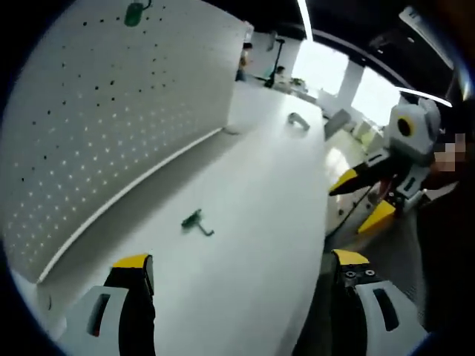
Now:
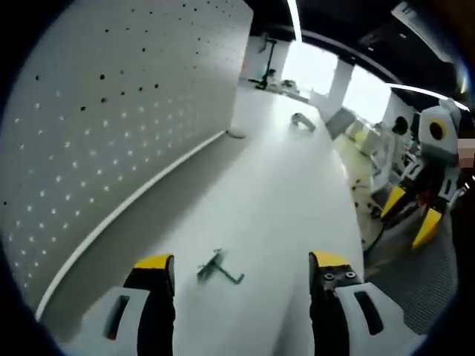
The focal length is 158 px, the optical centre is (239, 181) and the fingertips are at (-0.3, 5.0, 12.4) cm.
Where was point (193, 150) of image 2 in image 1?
[187, 146]
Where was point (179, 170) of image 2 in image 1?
[174, 164]
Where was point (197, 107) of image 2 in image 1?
[195, 107]
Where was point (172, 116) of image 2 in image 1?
[170, 115]
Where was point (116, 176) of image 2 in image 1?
[121, 167]
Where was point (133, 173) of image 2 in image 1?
[134, 165]
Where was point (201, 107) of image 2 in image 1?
[198, 106]
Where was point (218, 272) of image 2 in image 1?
[196, 227]
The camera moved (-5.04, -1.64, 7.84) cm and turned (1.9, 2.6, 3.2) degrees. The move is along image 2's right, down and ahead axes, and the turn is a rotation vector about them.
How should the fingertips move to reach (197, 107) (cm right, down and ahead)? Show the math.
Match in image 1: (195, 107)
Lens distortion: too large to triangulate
Depth by eye ≈ 26.5 cm
Right of the camera ≈ -7.8 cm
Down from the camera ≈ -13.7 cm
From the fingertips = (right, down, depth) - fingertips = (-7.8, -13.7, 26.5) - (-0.3, 5.0, 12.4) = (-7.5, -18.7, 14.1) cm
Is that point where the fingertips would close? no
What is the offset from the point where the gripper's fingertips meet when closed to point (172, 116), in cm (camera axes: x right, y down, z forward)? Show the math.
Match in image 1: (170, 115)
Lens distortion: too large to triangulate
Depth by eye ≈ 21.6 cm
Right of the camera ≈ -10.5 cm
Down from the camera ≈ -10.1 cm
From the fingertips = (right, down, depth) - fingertips = (-10.5, -10.1, 21.6) - (-0.3, 5.0, 12.4) = (-10.2, -15.1, 9.2) cm
Is that point where the fingertips would close? no
